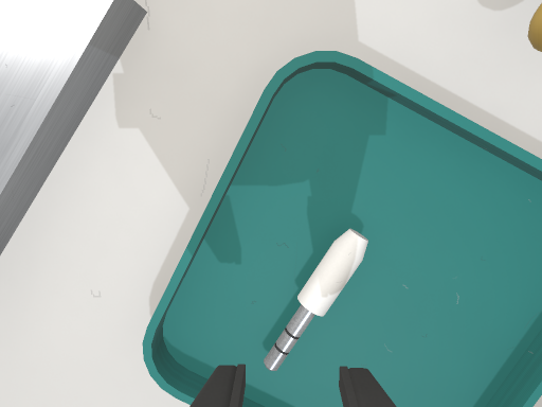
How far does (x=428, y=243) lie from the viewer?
14.3 cm

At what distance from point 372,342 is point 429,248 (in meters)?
0.044

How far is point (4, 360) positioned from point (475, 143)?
20.6cm

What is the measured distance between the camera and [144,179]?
145mm

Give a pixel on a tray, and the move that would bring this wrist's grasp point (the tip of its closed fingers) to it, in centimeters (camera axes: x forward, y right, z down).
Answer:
(415, 277), offset (3.3, 4.9, -2.3)

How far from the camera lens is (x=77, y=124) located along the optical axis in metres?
0.141

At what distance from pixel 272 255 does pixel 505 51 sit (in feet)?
0.359

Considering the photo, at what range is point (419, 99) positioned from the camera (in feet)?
0.397

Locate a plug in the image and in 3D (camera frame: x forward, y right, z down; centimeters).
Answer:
[320,292], at (13.6, 1.7, 3.1)

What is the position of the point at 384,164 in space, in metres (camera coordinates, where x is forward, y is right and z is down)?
(0.138, 0.041, -0.014)

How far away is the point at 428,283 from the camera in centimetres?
14.6

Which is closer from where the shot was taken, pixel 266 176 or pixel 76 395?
pixel 266 176

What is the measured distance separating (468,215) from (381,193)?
0.033 m

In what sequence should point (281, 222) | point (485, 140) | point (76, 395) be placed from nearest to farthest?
point (485, 140), point (281, 222), point (76, 395)

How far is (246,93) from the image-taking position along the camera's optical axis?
138mm

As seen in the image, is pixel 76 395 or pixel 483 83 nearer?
pixel 483 83

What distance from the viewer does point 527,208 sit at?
0.140 meters

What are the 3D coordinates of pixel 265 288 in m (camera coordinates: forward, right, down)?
(0.149, -0.002, 0.033)

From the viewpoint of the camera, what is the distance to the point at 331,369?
0.154 metres
